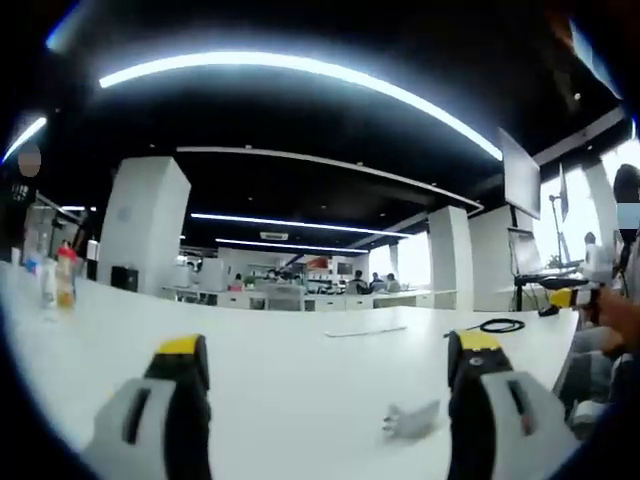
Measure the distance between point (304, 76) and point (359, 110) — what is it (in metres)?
0.837

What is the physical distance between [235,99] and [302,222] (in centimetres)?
393.1

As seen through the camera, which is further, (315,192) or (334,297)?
(315,192)

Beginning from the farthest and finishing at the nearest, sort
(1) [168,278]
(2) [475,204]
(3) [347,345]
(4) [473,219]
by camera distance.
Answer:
(4) [473,219]
(2) [475,204]
(1) [168,278]
(3) [347,345]

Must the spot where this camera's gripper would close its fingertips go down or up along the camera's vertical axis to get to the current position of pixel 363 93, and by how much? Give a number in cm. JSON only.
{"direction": "up", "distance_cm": 176.0}

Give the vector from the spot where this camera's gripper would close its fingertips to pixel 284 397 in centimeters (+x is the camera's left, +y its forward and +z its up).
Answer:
(5.2, 10.3, -16.8)

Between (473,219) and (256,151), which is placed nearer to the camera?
(256,151)

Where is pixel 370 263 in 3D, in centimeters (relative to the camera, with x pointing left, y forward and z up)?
(-139.5, 625.2, -73.3)

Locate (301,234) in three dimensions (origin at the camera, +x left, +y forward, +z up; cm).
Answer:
(64.8, 597.4, 13.4)

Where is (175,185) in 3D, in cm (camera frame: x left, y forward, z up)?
(237.9, 268.1, 85.9)

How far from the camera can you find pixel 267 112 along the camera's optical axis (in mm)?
2279

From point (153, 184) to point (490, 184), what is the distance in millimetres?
6141

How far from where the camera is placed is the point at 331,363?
0.377 meters

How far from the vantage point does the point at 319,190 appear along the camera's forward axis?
4152mm

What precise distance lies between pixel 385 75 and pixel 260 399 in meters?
2.552

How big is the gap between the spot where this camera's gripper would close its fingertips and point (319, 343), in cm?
47.2

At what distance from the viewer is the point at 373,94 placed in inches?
79.40

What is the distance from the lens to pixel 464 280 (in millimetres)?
3905

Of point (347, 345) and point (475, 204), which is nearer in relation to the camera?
point (347, 345)

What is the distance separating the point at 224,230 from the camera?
19.356 ft

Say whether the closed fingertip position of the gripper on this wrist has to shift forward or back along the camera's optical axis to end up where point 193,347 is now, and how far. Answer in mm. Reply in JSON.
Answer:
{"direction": "back", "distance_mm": 44}

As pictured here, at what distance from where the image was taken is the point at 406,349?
43.5cm

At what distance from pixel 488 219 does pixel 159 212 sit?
6956 mm

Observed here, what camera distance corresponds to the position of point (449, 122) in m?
1.753

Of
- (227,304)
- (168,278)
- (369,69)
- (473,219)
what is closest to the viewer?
(369,69)

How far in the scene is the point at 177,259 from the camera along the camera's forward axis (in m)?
2.971

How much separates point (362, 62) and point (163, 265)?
3618mm
